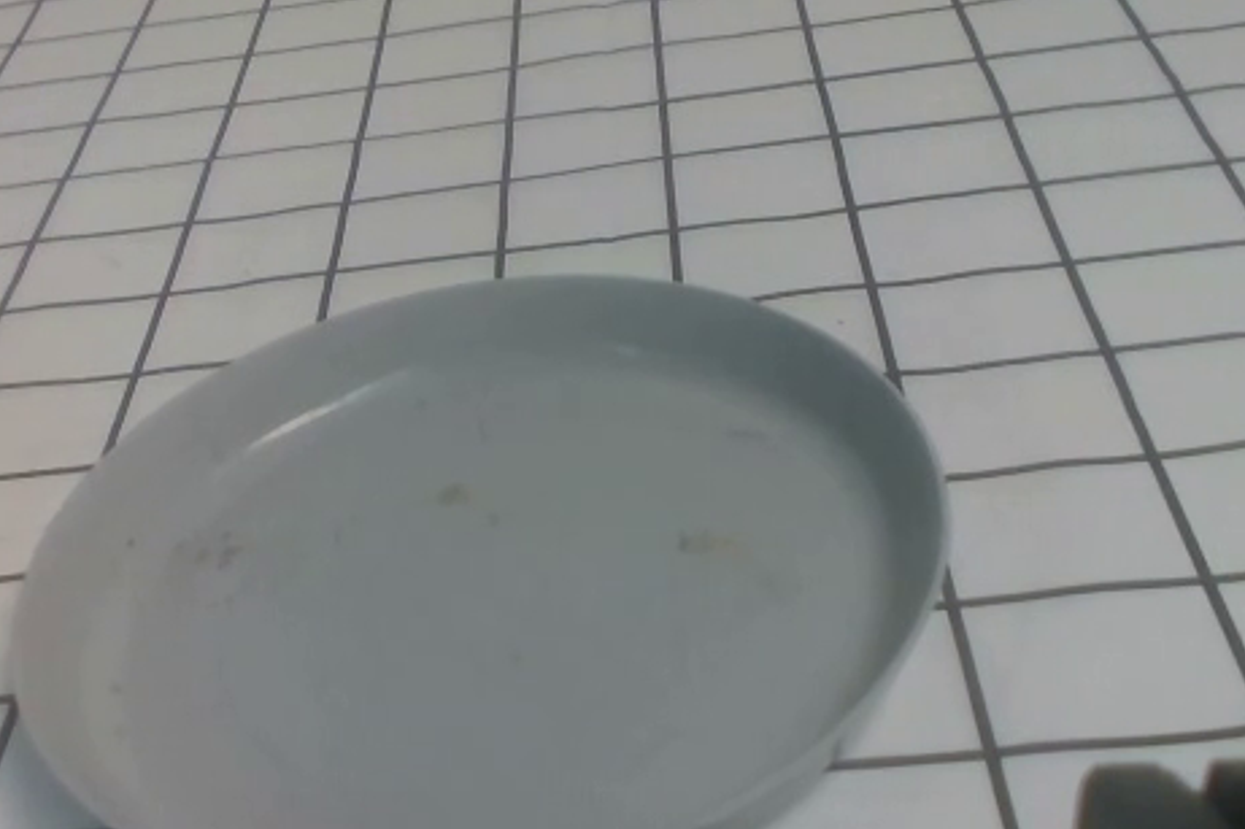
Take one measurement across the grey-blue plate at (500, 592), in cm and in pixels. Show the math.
Physical span ≈ 18.3 cm
Opposite edges: (16, 657), (944, 548)
Span in pixels = √((944 − 16)² + (657 − 548)²) = 934 px
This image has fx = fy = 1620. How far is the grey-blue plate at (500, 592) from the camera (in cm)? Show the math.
Depth = focal length × physical span ÷ span in pixels = 1620 × 18.3 ÷ 934 = 31.7 cm
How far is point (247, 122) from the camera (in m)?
0.516
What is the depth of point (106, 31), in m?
0.583
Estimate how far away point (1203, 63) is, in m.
0.479
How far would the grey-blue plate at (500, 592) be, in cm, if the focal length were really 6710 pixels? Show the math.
Depth = focal length × physical span ÷ span in pixels = 6710 × 18.3 ÷ 934 = 131.5 cm
